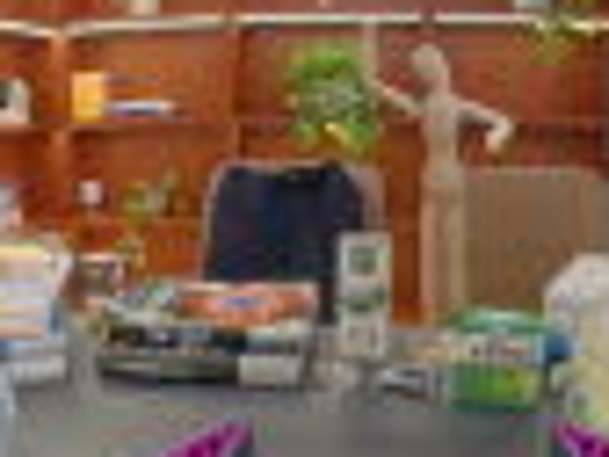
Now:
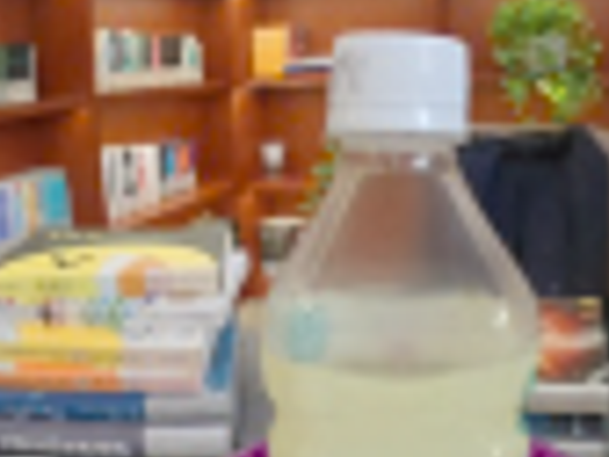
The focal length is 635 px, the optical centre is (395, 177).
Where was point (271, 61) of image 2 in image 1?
[89, 105]
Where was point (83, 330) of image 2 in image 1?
out of view
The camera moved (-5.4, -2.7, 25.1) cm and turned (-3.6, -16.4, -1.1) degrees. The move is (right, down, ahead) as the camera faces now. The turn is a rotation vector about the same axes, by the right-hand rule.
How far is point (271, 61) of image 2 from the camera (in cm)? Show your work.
In image 1: (89, 105)
Lens distortion: too large to triangulate
Estimated depth ~ 250.0 cm
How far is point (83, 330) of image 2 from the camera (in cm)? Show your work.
In image 1: out of view, so can't triangulate
Estimated depth ~ 42.4 cm
